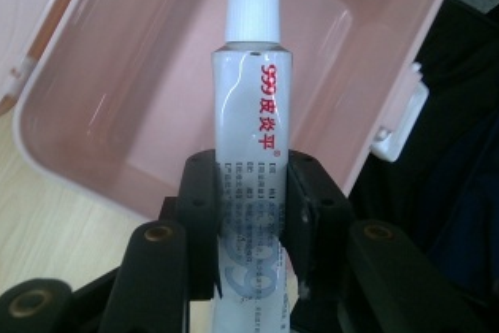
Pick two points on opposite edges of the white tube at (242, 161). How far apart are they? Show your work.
True size ≈ 1.9 cm
Opposite edges: (217, 161), (285, 161)
Size in the image = 285 − 217 = 68 px
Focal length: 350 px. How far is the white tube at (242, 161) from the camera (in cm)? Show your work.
Distance from the camera = focal length × true size / size in the image = 350 × 1.9 / 68 = 9.8 cm
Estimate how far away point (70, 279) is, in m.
0.286
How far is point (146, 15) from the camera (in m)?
0.275
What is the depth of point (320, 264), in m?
0.078
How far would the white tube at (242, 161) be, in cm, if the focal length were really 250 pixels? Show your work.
Distance from the camera = focal length × true size / size in the image = 250 × 1.9 / 68 = 7.0 cm
